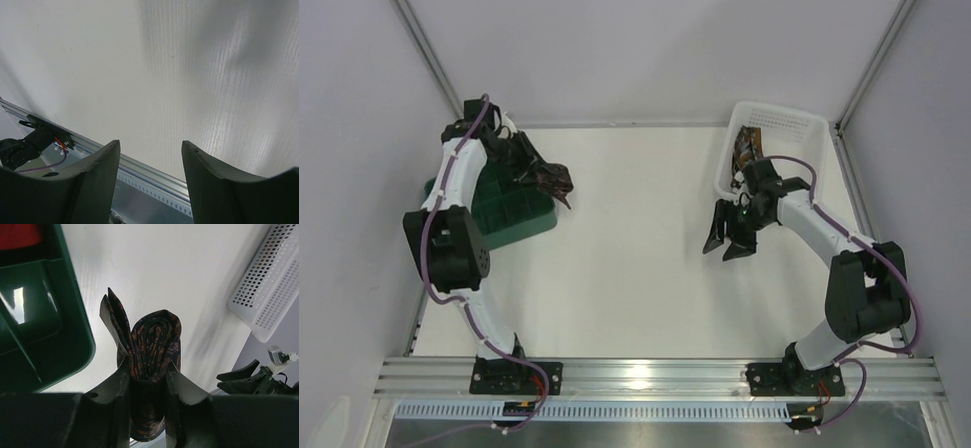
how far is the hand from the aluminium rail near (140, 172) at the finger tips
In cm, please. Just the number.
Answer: 32.7
